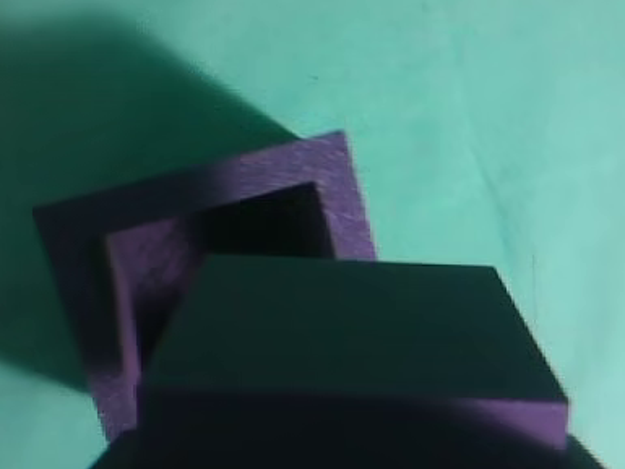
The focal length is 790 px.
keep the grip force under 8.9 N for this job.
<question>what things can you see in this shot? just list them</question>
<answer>hollow purple square, dark block, green surface</answer>
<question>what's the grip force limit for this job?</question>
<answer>the grip force has to stay under 8.9 N.</answer>
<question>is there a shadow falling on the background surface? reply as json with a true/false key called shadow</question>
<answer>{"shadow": true}</answer>
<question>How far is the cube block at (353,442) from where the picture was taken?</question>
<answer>100 millimeters</answer>
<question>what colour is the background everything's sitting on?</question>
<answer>light bluish green</answer>
